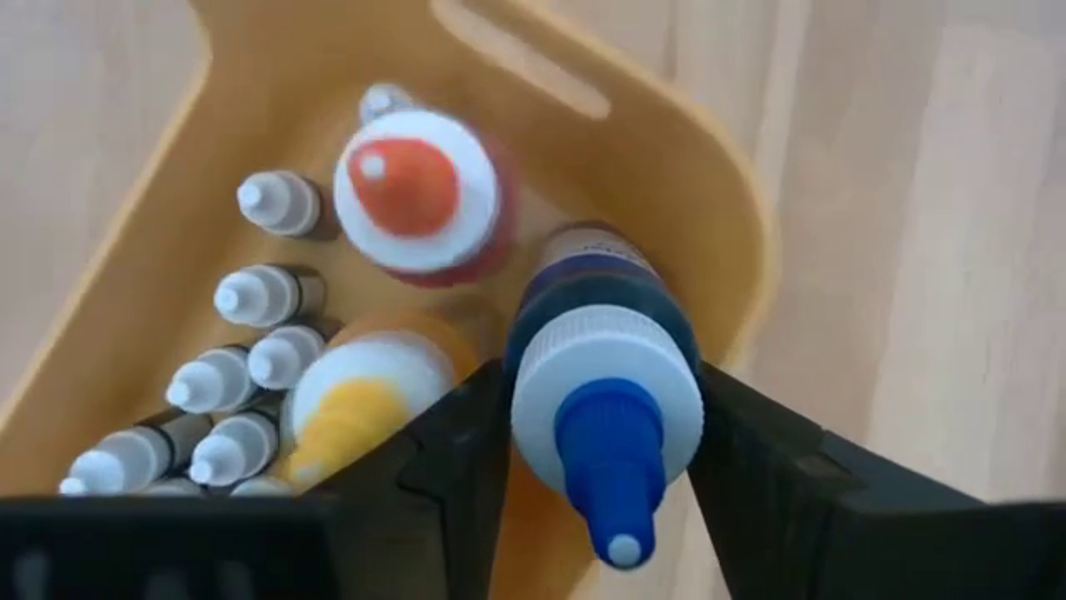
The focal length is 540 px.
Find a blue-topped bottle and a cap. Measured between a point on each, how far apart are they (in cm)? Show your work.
Blue-topped bottle: at (603, 485), depth ≈ 6.6 cm
Cap: at (537, 375), depth ≈ 7.9 cm
Gap in the image plane ≈ 1.4 cm
Depth gap = 7.9 - 6.6 = 1.3 cm
Distance = √(gap in the image plane² + depth gap²) = √(1.4² + 1.3²) = 1.9 cm
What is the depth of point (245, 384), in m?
0.166
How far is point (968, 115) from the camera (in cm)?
19.3
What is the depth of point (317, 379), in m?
0.095
